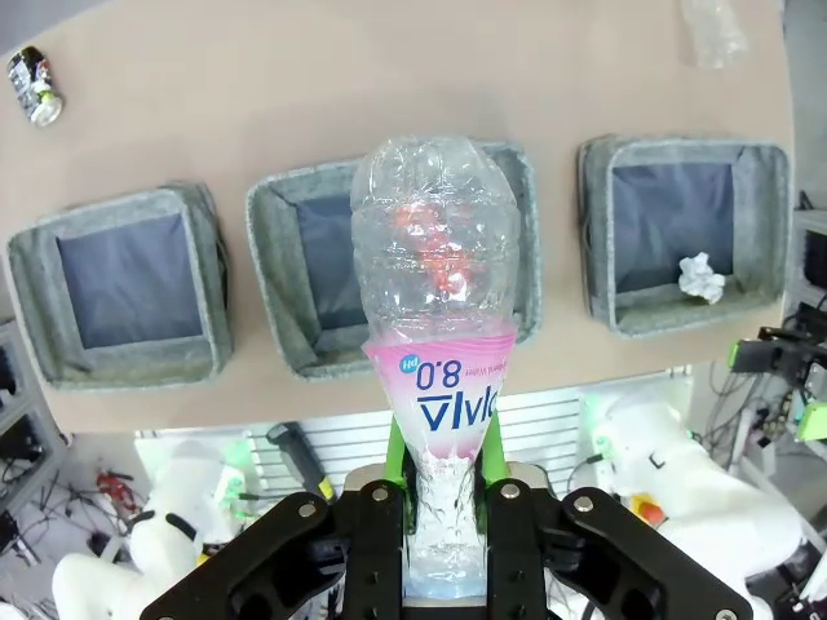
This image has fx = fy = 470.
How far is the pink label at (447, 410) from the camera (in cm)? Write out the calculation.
Physical size ~ 2.8 cm
Edges: (440, 341), (452, 454)
Size in pixels = sqrt((452 - 440)**2 + (454 - 341)**2) = 114 px
Distance from the camera = focal length * physical size / size in pixels = 470 * 2.8 / 114 = 11.5 cm
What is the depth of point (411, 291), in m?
0.115
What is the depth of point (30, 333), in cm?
45.7
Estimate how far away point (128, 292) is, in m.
0.524
